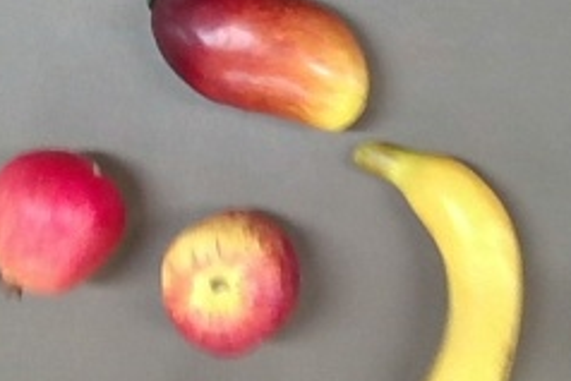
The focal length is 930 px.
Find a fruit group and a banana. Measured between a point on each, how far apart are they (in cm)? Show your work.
Fruit group: pixel (262, 49), depth: about 46.2 cm
Banana: pixel (466, 216), depth: about 46.1 cm
Offset in the image plane: about 13.1 cm
Depth offset = 46.2 - 46.1 = 0.1 cm
Distance = sqrt(offset in the image plane^2 + depth offset^2) = sqrt(13.1^2 + 0.1^2) = 13.1 cm
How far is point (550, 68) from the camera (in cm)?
48.1
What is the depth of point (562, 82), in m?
0.48
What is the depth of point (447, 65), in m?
0.49
